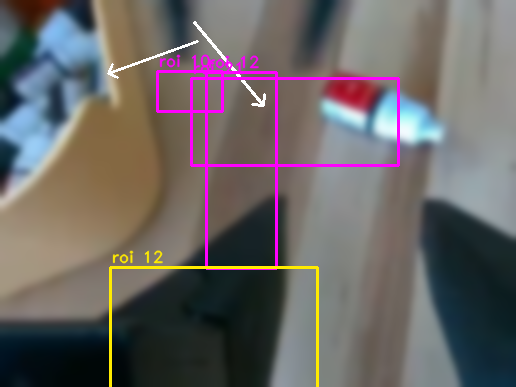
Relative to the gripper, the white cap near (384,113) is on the right.
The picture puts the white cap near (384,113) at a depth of 19.3cm.
